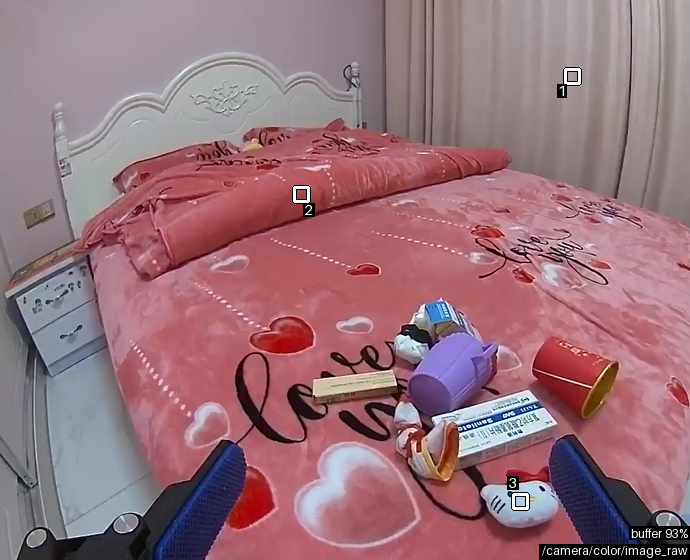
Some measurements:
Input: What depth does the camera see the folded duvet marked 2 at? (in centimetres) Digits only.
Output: 97.6
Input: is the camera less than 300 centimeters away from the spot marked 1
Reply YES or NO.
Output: YES
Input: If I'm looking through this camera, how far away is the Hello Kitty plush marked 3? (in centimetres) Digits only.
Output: 21.4
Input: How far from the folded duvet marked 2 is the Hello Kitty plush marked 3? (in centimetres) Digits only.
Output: 88.8
